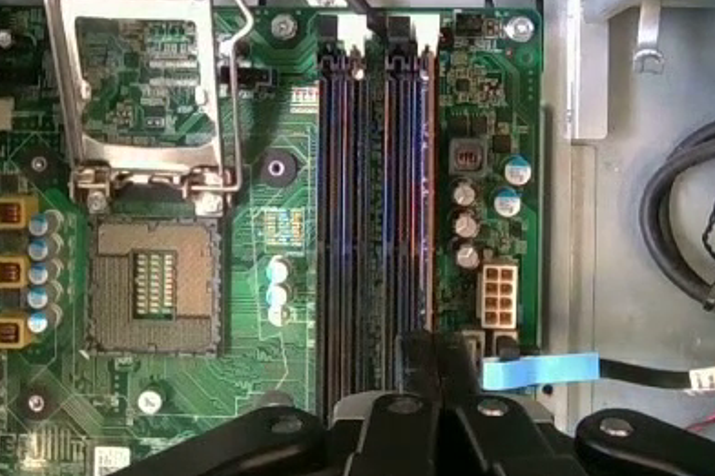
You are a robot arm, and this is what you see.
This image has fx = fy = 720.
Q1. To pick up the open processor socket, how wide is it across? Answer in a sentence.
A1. A grasp on the open processor socket requires a jaw opening of about 4.0 cm.

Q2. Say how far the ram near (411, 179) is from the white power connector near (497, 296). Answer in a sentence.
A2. The estimated distance from the white power connector to the ram is 4.2 cm.

